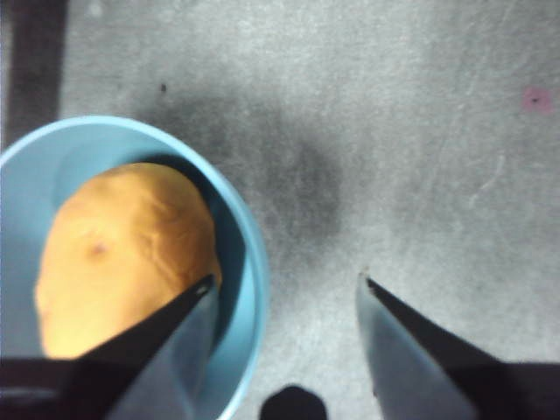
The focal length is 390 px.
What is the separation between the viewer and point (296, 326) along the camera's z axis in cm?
17.5

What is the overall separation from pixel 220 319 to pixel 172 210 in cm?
5.6

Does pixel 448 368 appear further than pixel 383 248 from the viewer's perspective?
No

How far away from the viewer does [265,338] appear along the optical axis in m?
0.179

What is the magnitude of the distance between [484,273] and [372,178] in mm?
58

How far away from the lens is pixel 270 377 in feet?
0.586

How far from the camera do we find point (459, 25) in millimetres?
159

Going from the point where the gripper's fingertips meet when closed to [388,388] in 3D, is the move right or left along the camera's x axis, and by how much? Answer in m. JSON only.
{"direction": "right", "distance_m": 0.026}

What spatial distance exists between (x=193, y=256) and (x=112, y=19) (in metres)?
0.133

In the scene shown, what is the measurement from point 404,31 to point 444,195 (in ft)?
0.228

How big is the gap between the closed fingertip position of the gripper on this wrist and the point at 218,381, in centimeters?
4.8

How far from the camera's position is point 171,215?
14.1 centimetres

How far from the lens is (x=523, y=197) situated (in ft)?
0.506

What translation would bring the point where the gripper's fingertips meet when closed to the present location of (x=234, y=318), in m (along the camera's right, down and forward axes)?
(-0.022, 0.020, 0.030)

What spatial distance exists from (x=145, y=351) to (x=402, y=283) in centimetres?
11.3

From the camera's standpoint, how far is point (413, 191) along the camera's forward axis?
0.163 m

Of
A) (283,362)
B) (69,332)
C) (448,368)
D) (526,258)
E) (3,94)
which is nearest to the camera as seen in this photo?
(448,368)

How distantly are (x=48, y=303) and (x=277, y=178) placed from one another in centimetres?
9.9

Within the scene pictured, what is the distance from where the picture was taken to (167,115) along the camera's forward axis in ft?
0.619

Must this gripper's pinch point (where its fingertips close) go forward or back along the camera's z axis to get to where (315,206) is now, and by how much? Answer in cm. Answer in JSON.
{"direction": "forward", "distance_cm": 3.9}

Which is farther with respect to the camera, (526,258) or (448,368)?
(526,258)

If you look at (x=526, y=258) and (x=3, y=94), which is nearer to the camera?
(x=526, y=258)

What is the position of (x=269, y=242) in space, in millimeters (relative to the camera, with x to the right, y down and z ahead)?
(-8, 15, 178)

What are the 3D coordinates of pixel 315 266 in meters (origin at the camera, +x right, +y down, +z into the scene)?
(0.012, 0.025, 0.173)

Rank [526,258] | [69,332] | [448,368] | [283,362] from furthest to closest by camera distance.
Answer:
[283,362] > [526,258] > [69,332] > [448,368]

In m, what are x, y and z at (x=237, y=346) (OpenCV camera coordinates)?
(-0.019, 0.053, 0.153)

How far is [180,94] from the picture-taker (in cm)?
18.7
